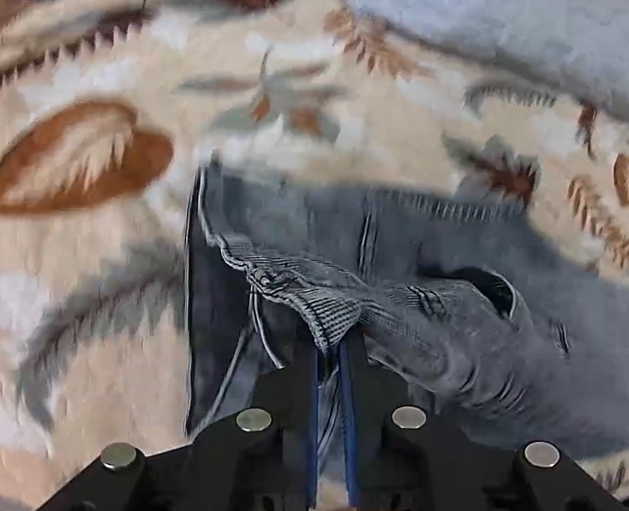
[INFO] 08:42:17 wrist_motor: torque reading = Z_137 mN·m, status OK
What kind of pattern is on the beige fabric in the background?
Leaves and flowers
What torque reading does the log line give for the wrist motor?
The log line gives a torque reading of Z_137 mN·m.
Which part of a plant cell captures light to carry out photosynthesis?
The chloroplast
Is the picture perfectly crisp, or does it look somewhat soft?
The picture looks somewhat soft, with fine details slightly blurred.
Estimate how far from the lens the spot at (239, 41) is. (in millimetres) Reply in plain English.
The spot at (239, 41) has a depth from the camera of 407 mm.
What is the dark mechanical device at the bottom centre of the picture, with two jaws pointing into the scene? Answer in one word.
Gripper
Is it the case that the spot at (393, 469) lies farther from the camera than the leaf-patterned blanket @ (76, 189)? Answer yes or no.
No
